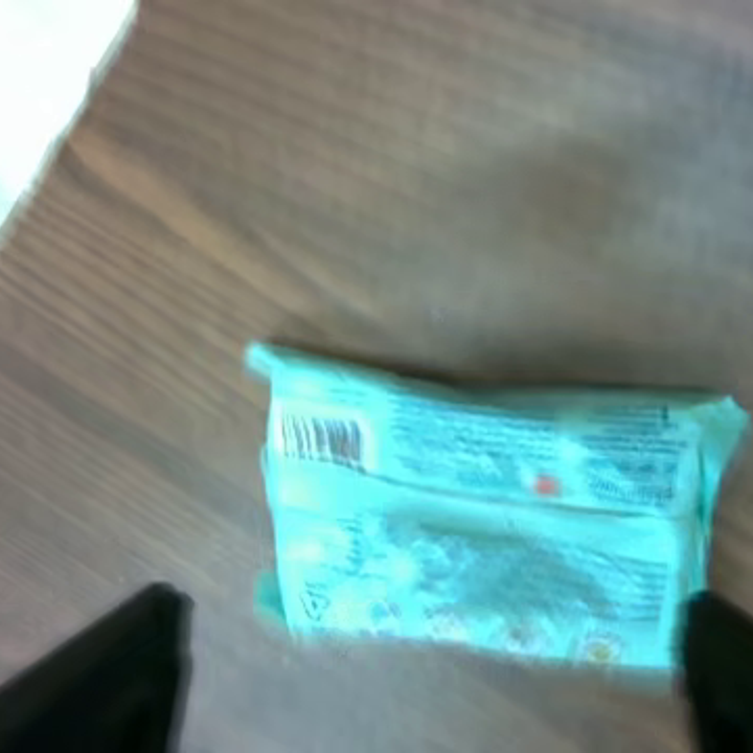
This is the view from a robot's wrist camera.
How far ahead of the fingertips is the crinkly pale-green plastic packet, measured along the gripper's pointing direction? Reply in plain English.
Along where the gripper points, the separation between its tips and the crinkly pale-green plastic packet is 7.0 cm.
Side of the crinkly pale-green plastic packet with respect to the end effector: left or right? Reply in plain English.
To center on the crinkly pale-green plastic packet, the arm must translate right.
